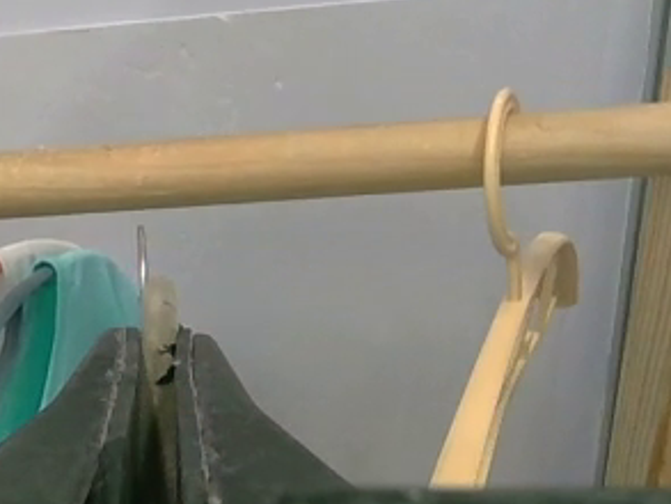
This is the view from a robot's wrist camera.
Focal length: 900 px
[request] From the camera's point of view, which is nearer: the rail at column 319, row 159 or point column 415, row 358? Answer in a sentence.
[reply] From the camera's viewpoint, the closer of the rail at column 319, row 159 and point column 415, row 358 is the rail at column 319, row 159.
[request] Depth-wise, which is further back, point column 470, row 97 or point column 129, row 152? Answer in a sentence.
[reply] Given point column 470, row 97 and point column 129, row 152, the farther one from the lens is point column 470, row 97.
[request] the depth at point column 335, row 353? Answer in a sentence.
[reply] In this image, the depth of point column 335, row 353 is roughly 70.5 centimeters.
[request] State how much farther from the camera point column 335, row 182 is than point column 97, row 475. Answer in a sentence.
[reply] Point column 335, row 182 sits deeper in the scene than point column 97, row 475, by 27.4 centimeters.
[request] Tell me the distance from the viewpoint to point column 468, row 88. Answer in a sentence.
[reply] From the lens, point column 468, row 88 is about 63.7 centimeters away.
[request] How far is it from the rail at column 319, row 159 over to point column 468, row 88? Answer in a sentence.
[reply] The segment joining the rail at column 319, row 159 and point column 468, row 88 has a length of 30.9 centimeters.
